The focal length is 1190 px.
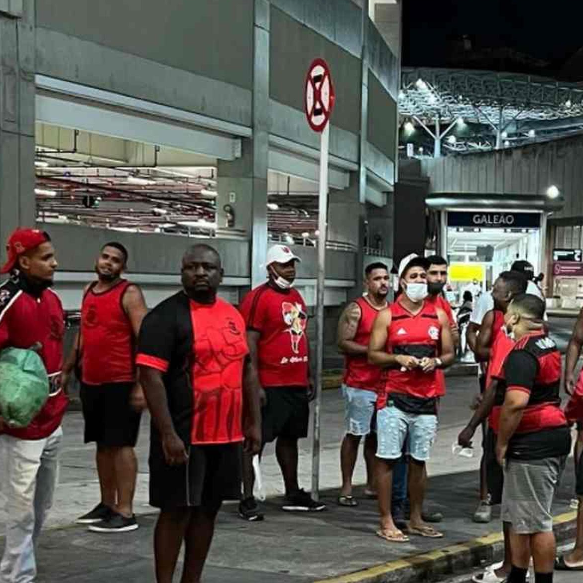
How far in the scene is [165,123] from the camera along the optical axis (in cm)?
2309

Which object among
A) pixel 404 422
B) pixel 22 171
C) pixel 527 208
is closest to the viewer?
pixel 404 422

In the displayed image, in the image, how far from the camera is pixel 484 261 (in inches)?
1370

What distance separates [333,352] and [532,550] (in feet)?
67.9

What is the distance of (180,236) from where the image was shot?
23788mm

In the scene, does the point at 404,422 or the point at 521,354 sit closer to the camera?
the point at 521,354

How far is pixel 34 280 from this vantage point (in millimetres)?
6380

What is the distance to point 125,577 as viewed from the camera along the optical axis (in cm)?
721

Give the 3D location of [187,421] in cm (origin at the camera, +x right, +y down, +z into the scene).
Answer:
(-53, 67, 621)

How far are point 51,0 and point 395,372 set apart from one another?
13.5 metres

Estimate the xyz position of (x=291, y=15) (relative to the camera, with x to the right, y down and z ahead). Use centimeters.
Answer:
(1, -643, 2758)

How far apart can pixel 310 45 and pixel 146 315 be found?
75.4ft

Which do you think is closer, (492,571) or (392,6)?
(492,571)

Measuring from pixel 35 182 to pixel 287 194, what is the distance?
14.9m

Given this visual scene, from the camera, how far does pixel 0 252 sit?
765 inches

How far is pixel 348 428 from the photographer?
952 cm

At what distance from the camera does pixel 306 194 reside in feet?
124

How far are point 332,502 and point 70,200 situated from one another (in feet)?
69.7

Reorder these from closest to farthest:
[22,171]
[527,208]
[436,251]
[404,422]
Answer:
[404,422] → [22,171] → [527,208] → [436,251]

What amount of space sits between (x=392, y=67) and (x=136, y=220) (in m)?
12.3

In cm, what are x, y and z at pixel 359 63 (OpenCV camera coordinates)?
(189, -633, 3289)

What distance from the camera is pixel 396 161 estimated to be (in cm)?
4317

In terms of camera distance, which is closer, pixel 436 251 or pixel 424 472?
pixel 424 472
